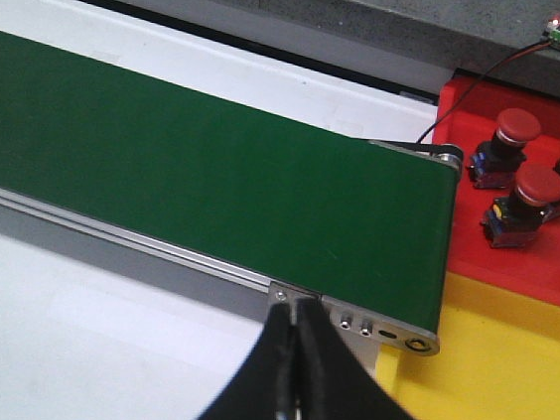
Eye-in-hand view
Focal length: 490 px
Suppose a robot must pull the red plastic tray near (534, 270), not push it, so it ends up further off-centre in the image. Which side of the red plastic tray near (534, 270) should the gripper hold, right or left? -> Right
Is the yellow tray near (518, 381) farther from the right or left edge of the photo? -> Left
